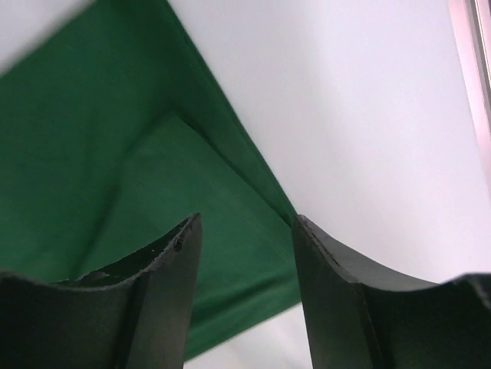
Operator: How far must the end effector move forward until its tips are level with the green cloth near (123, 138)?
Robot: 0.081 m
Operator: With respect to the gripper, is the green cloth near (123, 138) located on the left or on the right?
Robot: left
